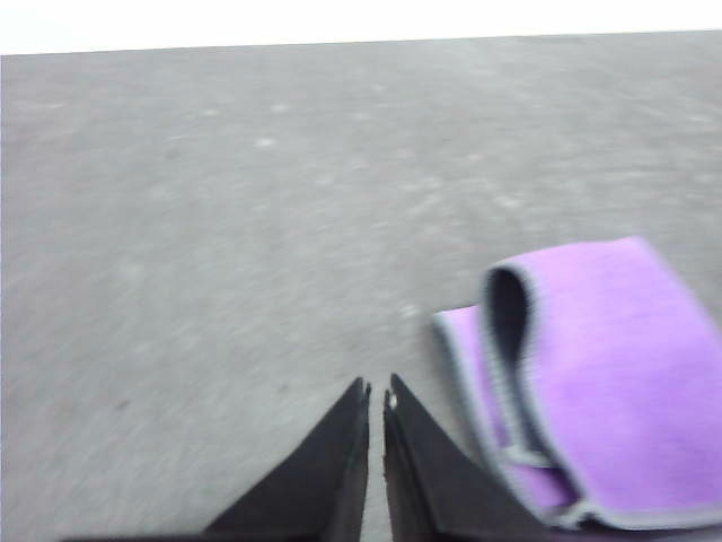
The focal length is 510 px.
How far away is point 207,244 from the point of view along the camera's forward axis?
13.37 inches

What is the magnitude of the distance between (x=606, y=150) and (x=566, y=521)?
0.361 m

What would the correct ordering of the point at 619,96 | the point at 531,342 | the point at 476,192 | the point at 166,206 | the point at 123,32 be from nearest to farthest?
the point at 531,342 < the point at 166,206 < the point at 476,192 < the point at 619,96 < the point at 123,32

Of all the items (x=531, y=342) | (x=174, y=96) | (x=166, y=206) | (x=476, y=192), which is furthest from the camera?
(x=174, y=96)

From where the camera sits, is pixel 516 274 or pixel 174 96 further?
pixel 174 96

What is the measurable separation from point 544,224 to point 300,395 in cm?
22.0

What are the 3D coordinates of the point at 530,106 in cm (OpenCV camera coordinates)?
(16.1, -17.0, 53.4)

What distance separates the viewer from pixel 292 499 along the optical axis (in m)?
0.075

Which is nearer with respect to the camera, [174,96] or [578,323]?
[578,323]

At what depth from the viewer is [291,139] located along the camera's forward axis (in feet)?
1.513

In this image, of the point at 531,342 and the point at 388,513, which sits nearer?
the point at 388,513

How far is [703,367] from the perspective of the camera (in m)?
0.249

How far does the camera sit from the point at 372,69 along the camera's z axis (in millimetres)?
607

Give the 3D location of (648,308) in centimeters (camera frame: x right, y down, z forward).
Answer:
(13.0, 1.8, 24.5)

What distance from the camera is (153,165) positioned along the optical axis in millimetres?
417

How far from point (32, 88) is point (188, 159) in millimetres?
245

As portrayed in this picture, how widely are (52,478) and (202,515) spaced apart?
6.7cm

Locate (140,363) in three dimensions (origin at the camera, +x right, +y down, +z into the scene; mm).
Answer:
(-119, 47, 262)

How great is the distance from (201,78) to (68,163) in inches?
8.06

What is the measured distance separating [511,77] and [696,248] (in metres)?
0.331

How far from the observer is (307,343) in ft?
0.902

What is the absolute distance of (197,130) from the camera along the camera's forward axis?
1.539 ft

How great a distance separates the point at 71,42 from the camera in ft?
2.009
